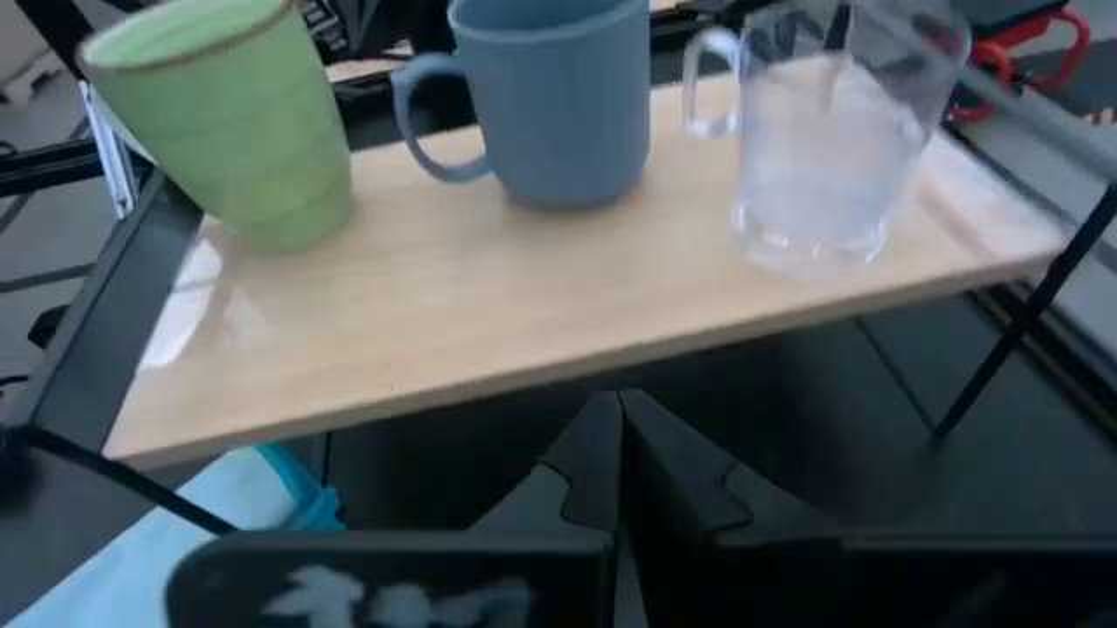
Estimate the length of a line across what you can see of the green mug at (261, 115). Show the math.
True size ~ 8.6 cm
Edges: (143, 155), (331, 92)
Size in pixels = sqrt((331 - 143)**2 + (155 - 92)**2) = 198 px
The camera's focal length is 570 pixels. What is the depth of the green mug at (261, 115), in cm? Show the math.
Distance from the camera = focal length * true size / size in pixels = 570 * 8.6 / 198 = 24.8 cm
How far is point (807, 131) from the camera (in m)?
0.200
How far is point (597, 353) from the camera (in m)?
0.229
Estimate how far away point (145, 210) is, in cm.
28.4
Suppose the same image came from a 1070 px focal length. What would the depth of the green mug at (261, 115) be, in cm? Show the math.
Distance from the camera = focal length * true size / size in pixels = 1070 * 8.6 / 198 = 46.5 cm
